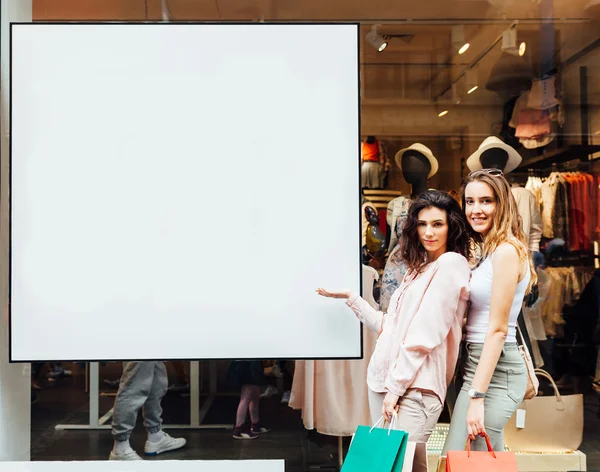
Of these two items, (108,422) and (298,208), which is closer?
(298,208)

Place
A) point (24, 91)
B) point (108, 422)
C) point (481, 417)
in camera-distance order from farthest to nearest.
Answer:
point (108, 422)
point (24, 91)
point (481, 417)

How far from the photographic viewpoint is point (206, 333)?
7.85 feet

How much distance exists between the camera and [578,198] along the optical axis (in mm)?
3756

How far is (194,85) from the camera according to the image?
7.85ft

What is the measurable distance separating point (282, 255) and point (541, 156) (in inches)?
82.1

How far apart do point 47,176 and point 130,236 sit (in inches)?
15.7

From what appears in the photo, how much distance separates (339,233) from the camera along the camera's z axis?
238 centimetres

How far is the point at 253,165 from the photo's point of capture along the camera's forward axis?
2395 millimetres

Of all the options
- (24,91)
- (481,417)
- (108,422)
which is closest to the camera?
(481,417)

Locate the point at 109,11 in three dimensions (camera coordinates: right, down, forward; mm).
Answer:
(-1051, -1238, 3316)

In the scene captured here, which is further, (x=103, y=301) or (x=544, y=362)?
(x=544, y=362)

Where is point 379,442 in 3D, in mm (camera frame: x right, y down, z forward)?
(254, 660, 1921)

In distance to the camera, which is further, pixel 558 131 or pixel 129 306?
pixel 558 131

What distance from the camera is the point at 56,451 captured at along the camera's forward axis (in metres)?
3.35

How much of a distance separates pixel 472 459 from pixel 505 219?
31.3 inches

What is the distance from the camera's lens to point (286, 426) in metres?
3.44

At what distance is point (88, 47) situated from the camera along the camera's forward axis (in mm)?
2381

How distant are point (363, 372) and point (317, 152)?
4.76 ft

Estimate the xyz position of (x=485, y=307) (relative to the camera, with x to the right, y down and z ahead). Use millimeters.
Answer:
(638, 246, 2068)

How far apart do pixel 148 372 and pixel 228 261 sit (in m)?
1.28

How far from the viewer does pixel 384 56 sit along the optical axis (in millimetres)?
3617

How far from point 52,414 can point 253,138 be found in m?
2.08
